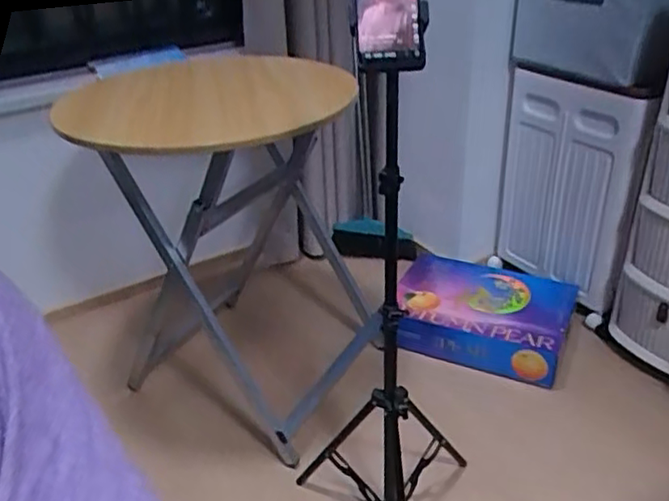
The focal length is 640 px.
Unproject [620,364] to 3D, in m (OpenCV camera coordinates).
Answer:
(0.751, 0.300, 1.675)

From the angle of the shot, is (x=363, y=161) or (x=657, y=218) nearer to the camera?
(x=657, y=218)

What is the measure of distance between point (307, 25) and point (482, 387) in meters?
1.250

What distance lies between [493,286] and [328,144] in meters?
0.723

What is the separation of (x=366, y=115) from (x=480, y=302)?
63.9 centimetres

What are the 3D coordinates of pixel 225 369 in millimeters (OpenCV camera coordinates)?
(-271, 296, 1583)

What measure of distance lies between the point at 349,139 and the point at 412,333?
66.7 centimetres

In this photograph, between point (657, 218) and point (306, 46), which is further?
point (306, 46)

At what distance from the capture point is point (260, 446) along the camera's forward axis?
1.494 meters

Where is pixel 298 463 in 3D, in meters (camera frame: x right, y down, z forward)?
(-0.080, 0.471, 1.410)

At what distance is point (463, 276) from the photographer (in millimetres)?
1884

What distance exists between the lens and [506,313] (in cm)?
172.1

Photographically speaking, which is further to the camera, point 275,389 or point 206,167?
point 275,389

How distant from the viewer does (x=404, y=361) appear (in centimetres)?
169.7

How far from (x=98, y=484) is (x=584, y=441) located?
4.739ft

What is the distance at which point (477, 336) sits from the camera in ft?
5.392

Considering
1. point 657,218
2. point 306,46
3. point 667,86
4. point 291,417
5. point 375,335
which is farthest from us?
point 306,46

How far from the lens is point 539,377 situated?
156.2 cm

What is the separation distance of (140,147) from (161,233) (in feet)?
0.674

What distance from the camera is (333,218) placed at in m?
2.299

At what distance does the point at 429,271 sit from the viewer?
1.950 m

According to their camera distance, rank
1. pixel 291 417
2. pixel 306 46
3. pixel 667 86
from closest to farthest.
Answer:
pixel 667 86 → pixel 291 417 → pixel 306 46

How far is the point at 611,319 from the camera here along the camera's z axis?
1.686 meters
